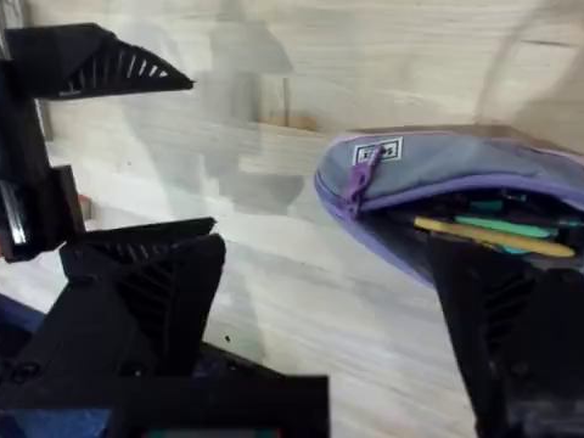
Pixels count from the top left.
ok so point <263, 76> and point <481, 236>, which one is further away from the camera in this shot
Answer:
The farther one is point <263, 76>.
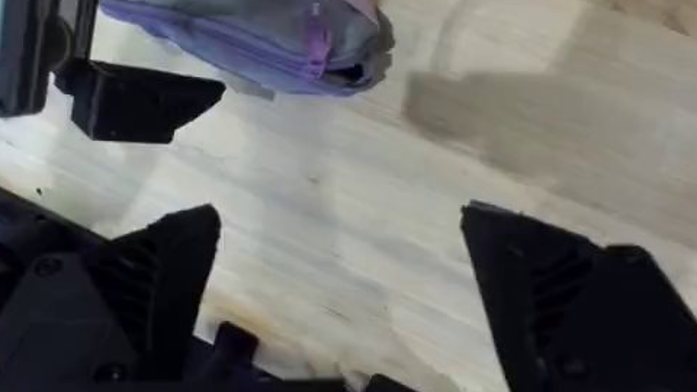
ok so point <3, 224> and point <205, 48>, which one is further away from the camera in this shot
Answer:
The farther one is point <3, 224>.
